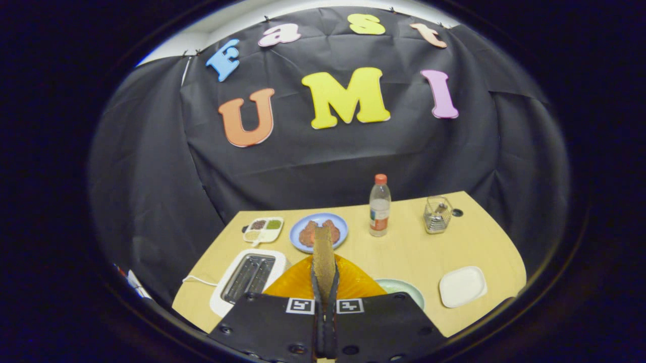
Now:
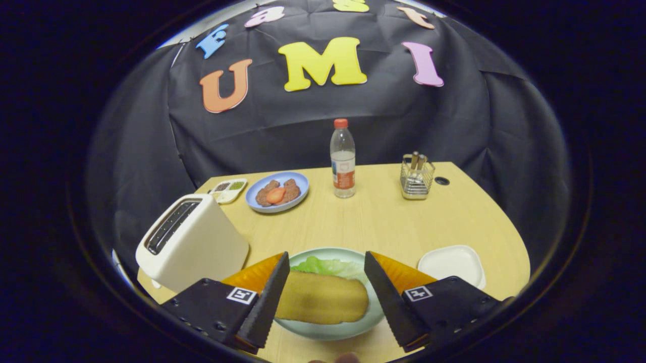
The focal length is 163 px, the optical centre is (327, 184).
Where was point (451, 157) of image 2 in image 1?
[463, 182]
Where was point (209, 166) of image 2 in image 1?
[236, 199]
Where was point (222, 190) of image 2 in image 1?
[260, 229]
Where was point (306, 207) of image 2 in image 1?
[348, 247]
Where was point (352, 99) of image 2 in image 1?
[376, 137]
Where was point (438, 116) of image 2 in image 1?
[452, 147]
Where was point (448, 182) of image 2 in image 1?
[462, 213]
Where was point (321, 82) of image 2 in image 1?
[347, 120]
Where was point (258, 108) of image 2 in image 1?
[286, 145]
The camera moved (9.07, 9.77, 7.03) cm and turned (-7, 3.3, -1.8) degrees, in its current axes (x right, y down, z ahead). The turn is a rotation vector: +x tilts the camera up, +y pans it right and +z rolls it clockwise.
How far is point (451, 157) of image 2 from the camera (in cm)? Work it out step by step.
Same point in image 1: (463, 182)
Lens distortion: too large to triangulate
Estimated depth ≈ 70.9 cm
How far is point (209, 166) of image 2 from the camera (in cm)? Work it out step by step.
Same point in image 1: (236, 199)
Lens distortion: too large to triangulate
Estimated depth ≈ 75.0 cm
